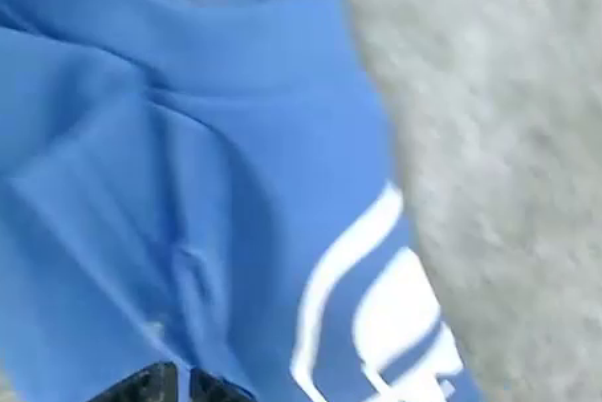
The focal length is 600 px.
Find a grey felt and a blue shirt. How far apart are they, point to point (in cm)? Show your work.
Grey felt: pixel (500, 64), depth ≈ 16.0 cm
Blue shirt: pixel (155, 174), depth ≈ 15.4 cm
Offset across the image ≈ 9.6 cm
Depth offset = 16.0 − 15.4 = 0.6 cm
Distance = √(offset across the image² + depth offset²) = √(9.6² + 0.6²) = 9.6 cm
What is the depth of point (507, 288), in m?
0.182
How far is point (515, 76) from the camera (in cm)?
16.1
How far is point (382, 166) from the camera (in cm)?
15.9
